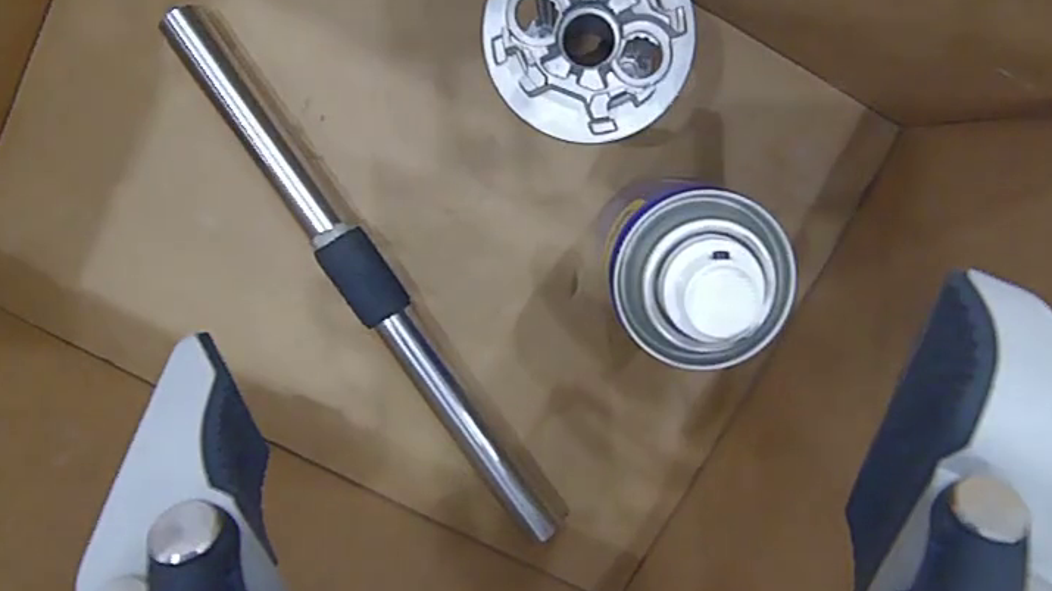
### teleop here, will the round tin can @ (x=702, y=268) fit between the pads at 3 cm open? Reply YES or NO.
NO

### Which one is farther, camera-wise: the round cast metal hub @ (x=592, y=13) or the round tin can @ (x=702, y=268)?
The round cast metal hub is more distant.

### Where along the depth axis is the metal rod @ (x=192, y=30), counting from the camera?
23.5 cm.

